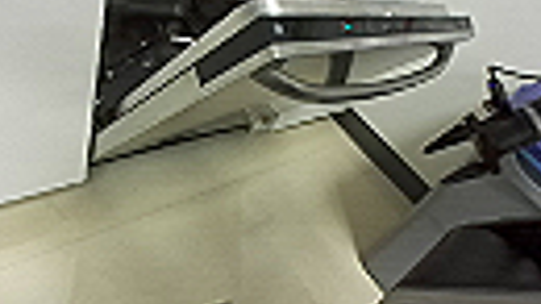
Question: Does point (310, 272) or point (122, 256) sit farther from the camera?
Answer: Point (310, 272), it's more distant.

Question: please estimate depth for point (172, 256)
Round it.
Answer: It's roughly 1.00m from the lens.

Question: Is the pale beige floor seen at (193, 235) less than 0.8m out from the lens?
Answer: no

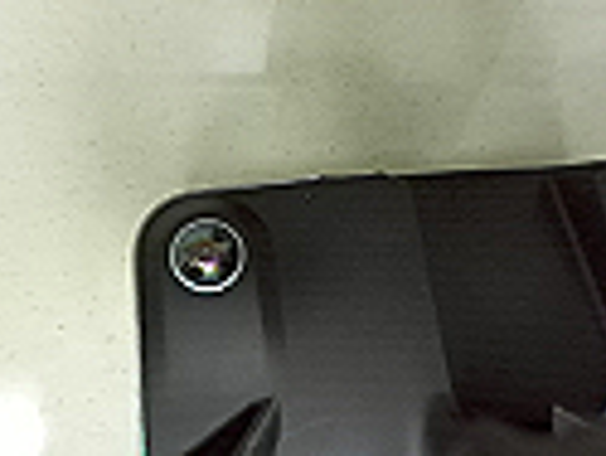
Question: Does point (448, 94) or the pale speckled floor seen at (55, 181) sit farther from the camera?
Answer: Point (448, 94), it's more distant.

Question: please estimate depth for point (341, 346)
Round it.
Answer: It's roughly 0.33m from the lens.

Question: Is point (283, 375) less than 0.6m out from the lens?
Answer: yes

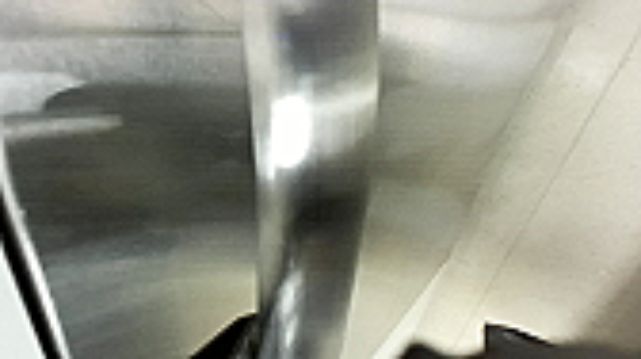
Question: Does the handle seen at (310, 166) or point (101, 299) sit farther from the camera?
Answer: Point (101, 299), it's more distant.

Question: please estimate depth for point (20, 215)
Round it.
Answer: It's roughly 0.10m from the lens.

Question: Is point (124, 196) less than 0.2m out from the lens?
Answer: yes

